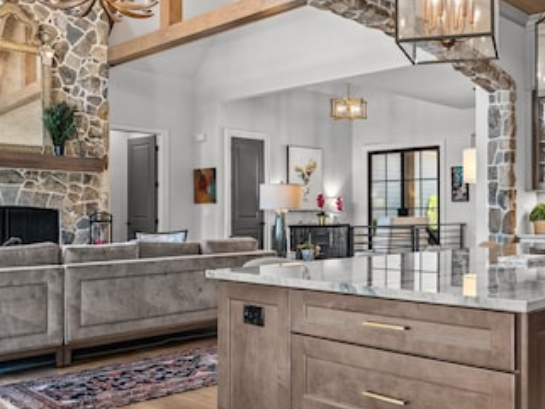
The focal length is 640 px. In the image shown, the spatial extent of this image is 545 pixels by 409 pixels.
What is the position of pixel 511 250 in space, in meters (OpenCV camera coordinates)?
(1.50, 0.29, 3.87)

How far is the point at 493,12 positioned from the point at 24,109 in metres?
7.12

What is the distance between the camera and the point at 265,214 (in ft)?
36.0

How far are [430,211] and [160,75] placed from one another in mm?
5231

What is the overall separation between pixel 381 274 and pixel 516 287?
577 mm

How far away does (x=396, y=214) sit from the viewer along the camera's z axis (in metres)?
12.1

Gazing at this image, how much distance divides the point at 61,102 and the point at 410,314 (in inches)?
295

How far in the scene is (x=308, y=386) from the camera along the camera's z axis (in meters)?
2.29

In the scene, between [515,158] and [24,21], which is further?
[24,21]

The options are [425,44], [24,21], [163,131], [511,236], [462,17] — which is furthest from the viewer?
[163,131]

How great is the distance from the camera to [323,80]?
8171mm

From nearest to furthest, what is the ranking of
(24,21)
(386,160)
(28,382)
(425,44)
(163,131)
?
(425,44) < (28,382) < (24,21) < (163,131) < (386,160)

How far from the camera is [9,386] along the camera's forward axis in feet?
14.3

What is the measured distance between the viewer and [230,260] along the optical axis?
18.6 feet

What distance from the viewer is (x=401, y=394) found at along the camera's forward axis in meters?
2.00

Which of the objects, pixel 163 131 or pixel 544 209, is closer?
pixel 544 209

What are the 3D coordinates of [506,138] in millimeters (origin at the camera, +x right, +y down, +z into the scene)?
(2388, -677, 6311)

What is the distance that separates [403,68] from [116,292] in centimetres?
437

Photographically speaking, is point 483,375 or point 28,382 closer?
point 483,375

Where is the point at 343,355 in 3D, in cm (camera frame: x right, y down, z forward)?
(24, 51, 217)

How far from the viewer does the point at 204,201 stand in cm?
1029

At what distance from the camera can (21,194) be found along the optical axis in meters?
8.36

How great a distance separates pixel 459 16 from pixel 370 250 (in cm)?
952
